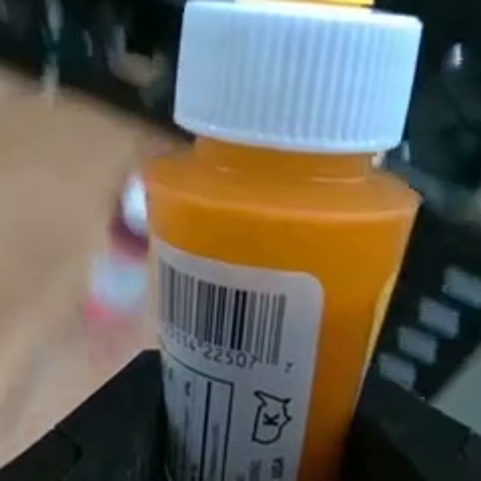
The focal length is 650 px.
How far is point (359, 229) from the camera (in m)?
0.071
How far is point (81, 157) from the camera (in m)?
0.620
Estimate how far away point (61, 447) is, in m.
0.070
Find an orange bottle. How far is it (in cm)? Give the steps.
Pixel: (279, 217)
Endpoints: (160, 259), (400, 262)
Apparent span = √((400 - 160)² + (262 - 259)²) = 240 px
Actual span ≈ 2.8 cm
Depth = focal length × actual span / apparent span = 650 × 2.8 / 240 = 7.6 cm
